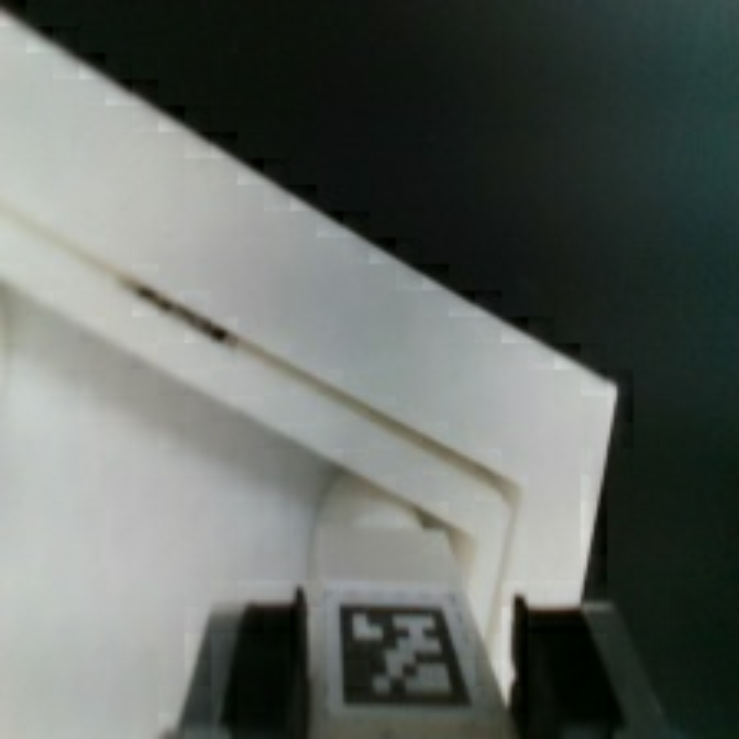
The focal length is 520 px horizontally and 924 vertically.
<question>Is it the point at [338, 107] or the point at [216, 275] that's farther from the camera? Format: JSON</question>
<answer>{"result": "point at [338, 107]"}</answer>
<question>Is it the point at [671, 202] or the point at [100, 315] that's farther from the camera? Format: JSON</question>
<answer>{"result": "point at [671, 202]"}</answer>
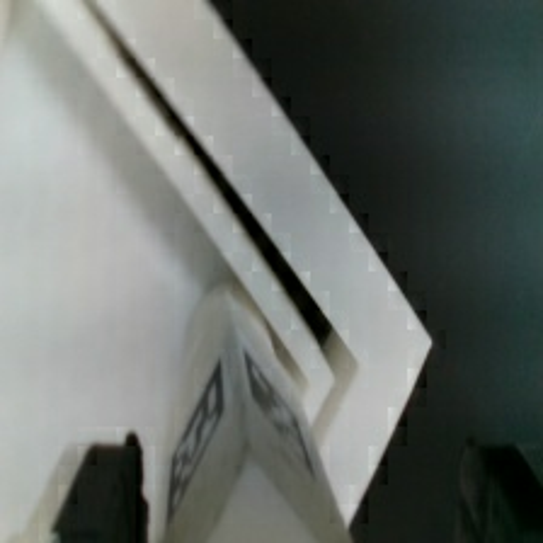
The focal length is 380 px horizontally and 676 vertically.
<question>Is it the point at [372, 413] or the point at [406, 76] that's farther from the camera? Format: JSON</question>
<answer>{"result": "point at [406, 76]"}</answer>
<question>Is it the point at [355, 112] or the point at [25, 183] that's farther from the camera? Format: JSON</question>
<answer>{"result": "point at [355, 112]"}</answer>
